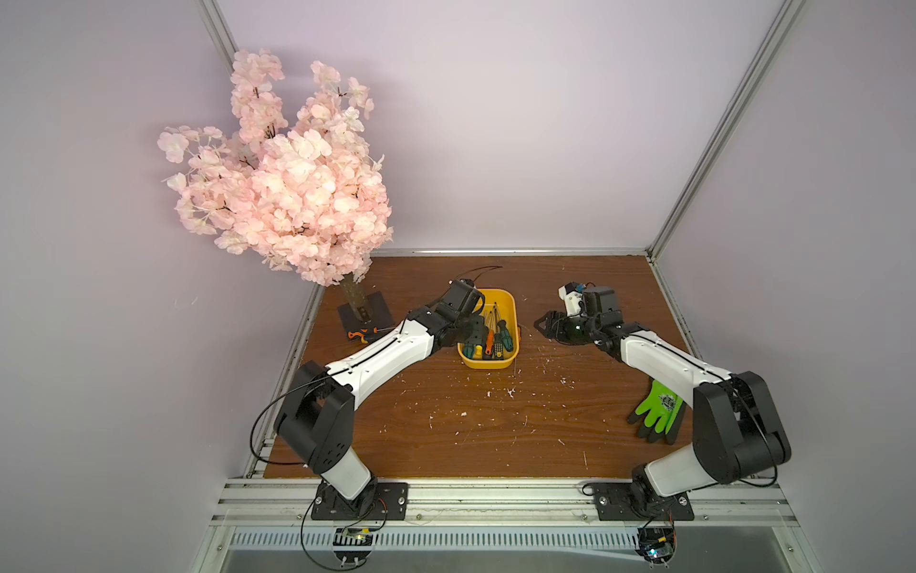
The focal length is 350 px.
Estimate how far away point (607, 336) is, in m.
0.680
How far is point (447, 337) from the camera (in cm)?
62.7
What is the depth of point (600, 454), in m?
0.813
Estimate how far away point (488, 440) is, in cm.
83.2
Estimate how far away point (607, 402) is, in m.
0.892
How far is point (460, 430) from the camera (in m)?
0.848
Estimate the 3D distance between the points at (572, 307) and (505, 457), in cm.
38.5
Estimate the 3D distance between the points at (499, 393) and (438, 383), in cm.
16.3
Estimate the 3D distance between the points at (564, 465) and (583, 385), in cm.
21.2
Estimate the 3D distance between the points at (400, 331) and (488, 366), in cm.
43.5
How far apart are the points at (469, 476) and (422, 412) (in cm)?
18.9
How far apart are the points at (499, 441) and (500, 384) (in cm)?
14.6
